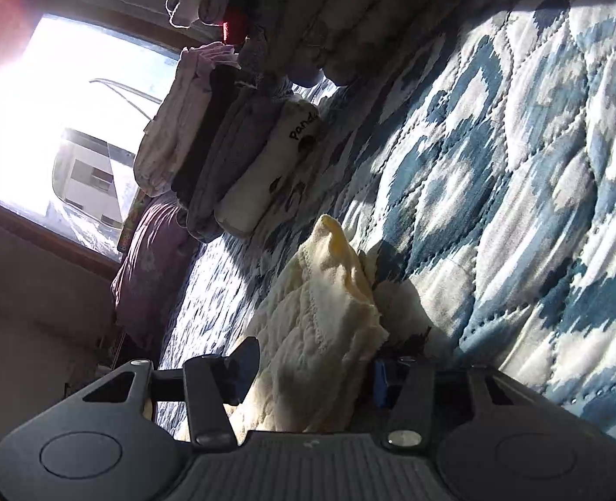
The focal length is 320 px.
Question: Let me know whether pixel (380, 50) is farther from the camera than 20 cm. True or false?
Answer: true

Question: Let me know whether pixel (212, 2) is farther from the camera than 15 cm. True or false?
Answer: true

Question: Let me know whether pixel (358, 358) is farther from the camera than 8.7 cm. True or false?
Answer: true

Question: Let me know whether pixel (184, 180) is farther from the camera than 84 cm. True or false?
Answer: false

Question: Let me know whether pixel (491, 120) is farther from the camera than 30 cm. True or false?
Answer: false

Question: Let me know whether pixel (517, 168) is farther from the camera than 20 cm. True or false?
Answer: false

